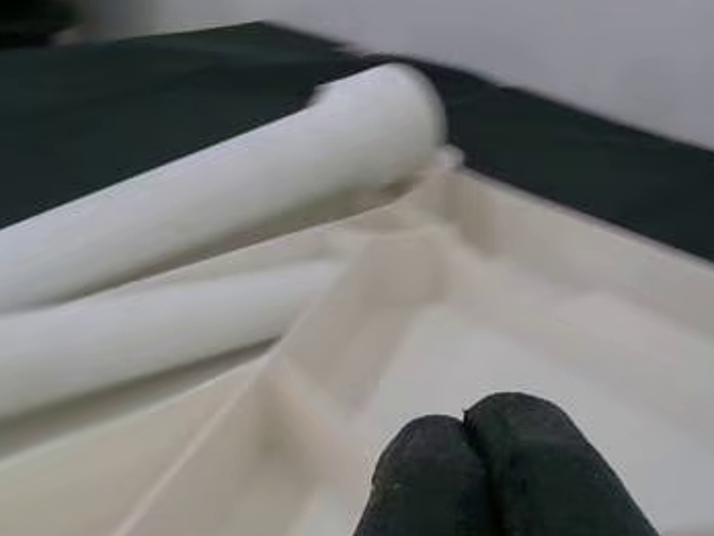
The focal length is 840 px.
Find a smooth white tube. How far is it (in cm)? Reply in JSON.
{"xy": [374, 126], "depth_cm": 33.5}
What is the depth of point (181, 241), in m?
0.286
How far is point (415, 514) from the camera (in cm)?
7.0
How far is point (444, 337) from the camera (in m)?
0.311
